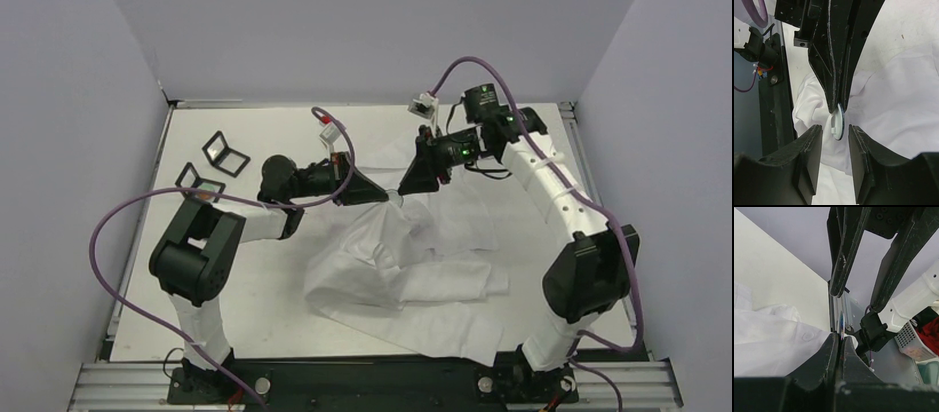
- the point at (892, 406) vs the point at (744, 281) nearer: point at (892, 406)
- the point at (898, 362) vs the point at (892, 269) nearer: point at (892, 269)
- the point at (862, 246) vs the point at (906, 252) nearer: point at (906, 252)
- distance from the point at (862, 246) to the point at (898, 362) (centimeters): 46.3
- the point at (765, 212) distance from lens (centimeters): 63.0
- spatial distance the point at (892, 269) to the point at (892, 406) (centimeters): 12.6
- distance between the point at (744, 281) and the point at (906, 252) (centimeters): 37.3
